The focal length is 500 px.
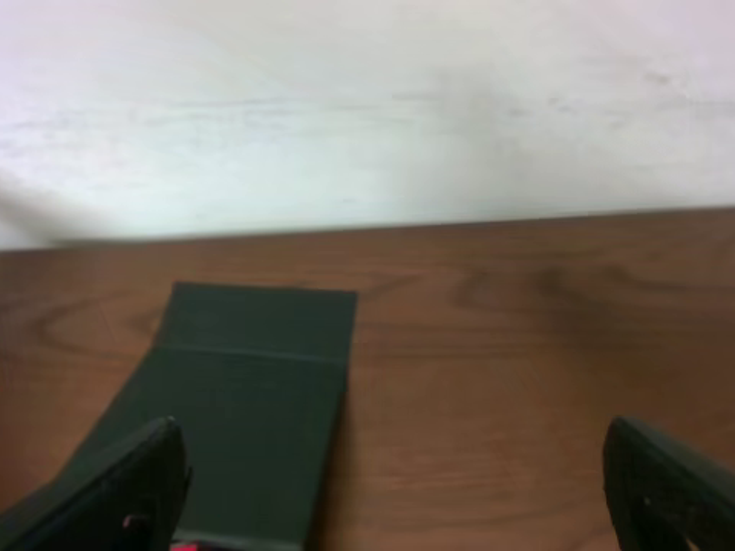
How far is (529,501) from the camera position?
40.7 centimetres

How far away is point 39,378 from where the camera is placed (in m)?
0.505

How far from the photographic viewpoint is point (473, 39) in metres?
0.401

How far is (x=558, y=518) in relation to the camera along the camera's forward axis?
399 mm

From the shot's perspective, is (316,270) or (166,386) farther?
(316,270)

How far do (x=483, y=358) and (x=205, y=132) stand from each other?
34.5 centimetres

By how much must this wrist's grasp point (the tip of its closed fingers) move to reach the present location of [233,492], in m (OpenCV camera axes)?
(-0.102, 0.125, 0.274)

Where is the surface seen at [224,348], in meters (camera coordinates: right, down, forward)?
(-0.142, 0.072, 0.502)

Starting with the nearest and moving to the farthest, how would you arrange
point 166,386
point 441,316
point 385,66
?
point 385,66 → point 166,386 → point 441,316

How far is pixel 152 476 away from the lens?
0.084 metres

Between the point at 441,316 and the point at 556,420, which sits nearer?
the point at 556,420

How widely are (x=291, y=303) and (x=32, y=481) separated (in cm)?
27.8

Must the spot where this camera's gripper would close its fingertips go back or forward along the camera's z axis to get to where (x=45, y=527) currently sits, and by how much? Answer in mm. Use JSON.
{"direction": "back", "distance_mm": 33}

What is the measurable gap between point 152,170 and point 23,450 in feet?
0.960

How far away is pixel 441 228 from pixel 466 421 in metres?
0.216

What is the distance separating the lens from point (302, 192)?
546mm

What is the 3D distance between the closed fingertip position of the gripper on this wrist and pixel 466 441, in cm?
37.0

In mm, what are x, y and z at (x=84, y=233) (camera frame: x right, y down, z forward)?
(-338, -51, 606)

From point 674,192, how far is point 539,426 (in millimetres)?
311

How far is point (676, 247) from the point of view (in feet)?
1.704

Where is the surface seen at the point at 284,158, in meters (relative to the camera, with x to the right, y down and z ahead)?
(-0.084, -0.119, 0.508)

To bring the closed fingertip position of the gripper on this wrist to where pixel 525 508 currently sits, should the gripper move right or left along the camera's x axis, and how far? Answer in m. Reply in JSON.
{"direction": "right", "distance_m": 0.128}

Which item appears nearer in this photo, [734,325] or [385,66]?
[385,66]

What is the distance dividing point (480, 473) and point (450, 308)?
0.160 metres

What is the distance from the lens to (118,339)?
0.521 m

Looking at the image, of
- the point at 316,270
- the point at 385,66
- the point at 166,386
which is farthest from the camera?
the point at 316,270

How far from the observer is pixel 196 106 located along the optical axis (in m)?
0.463
